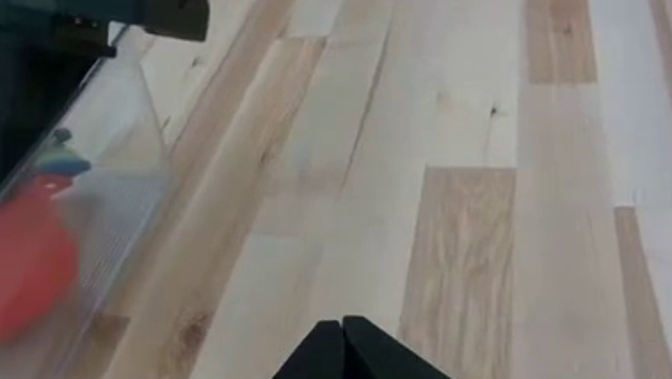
Estimate the camera's range to pixel [637, 237]. Roughly is fine.

Around 26 cm

What is the distance between pixel [38, 287] and pixel [349, 29], measured point to point? Roughly is fine.

Around 29 cm

Which is closer to the camera if you compare pixel [552, 11] and pixel [463, 200]?

Pixel [463, 200]

What distance separates pixel [349, 29] from the camera? Roughly is fine.

Around 44 cm

How far away does pixel [466, 301] sit from the point where this was shot? Roughly is fine.

Around 25 cm

Could you estimate how far pixel [38, 287] is from the camera? Roughly is fine.

Around 24 cm

Distance from pixel [548, 331] to pixel [552, 11]? Roughly is fine.

Around 25 cm

What's the spatial distance between pixel [466, 301] and pixel [637, 237]? Roughly is fine.

Around 8 cm

